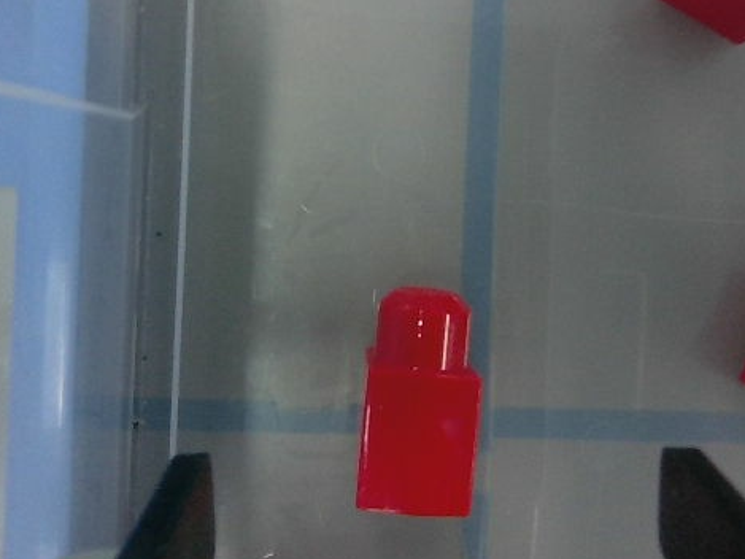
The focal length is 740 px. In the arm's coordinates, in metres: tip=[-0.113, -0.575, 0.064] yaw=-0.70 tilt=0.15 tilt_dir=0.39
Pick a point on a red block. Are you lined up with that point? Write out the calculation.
Red block: at (418, 412)
Where the gripper would land: (414, 426)
Error right in the image ≈ 0.000 m
Error up in the image ≈ 0.004 m
Image right, in the arm's axes = (cos(yaw), sin(yaw)) = (cos(-0.70), sin(-0.70)) = (0.765, -0.644)
Image up, in the arm's axes = (-sin(yaw), cos(yaw)) = (0.644, 0.765)
Move = error right * image right + error up * image up = 0.000 * (0.765, -0.644) + 0.004 * (0.644, 0.765) = (0.003, 0.003) m
Goal = tip + move = (-0.113, -0.575) + (0.003, 0.003) = (-0.110, -0.572) m
Distance to move = sqrt(0.003^2 + 0.003^2) = 0.004 m
Lined up (within 0.02 m)? 0.004 < 0.02, so yes
